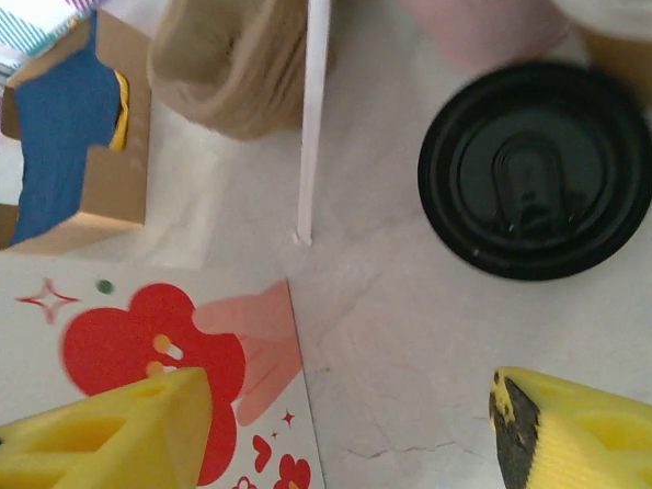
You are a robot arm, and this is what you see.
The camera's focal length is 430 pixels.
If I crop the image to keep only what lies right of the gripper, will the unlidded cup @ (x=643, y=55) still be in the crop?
Yes
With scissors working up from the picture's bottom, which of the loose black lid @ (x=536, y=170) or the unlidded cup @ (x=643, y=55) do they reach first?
The loose black lid
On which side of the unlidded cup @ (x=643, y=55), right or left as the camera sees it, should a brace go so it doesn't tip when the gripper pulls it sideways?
Left
